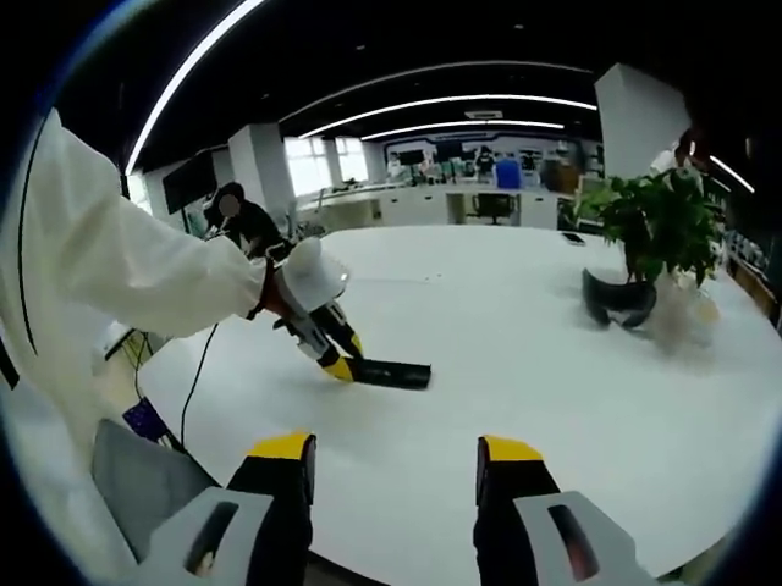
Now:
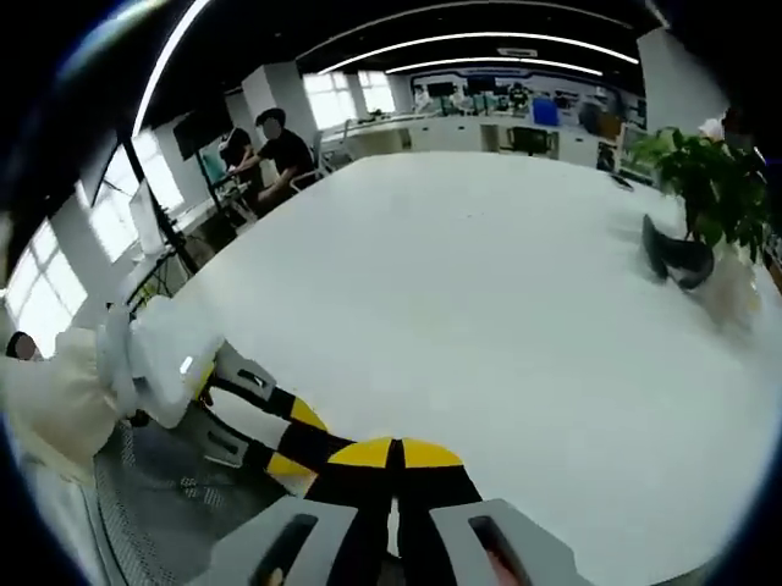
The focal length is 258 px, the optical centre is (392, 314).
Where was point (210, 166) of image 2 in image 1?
[194, 225]
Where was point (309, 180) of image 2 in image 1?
[281, 250]
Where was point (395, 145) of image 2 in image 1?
[366, 216]
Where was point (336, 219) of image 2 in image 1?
hidden
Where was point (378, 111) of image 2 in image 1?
[352, 180]
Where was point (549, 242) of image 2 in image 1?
[495, 307]
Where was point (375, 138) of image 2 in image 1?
[348, 208]
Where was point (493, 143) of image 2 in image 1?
[458, 211]
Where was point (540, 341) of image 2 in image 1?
[482, 393]
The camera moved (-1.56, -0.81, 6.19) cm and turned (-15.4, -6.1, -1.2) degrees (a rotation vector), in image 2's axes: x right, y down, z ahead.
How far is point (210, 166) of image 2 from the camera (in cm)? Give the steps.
Same point in image 1: (194, 225)
Lens distortion: too large to triangulate
Estimated depth ≈ 131.8 cm
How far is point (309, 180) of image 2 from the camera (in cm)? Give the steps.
Same point in image 1: (281, 250)
Lens distortion: too large to triangulate
Estimated depth ≈ 191.7 cm
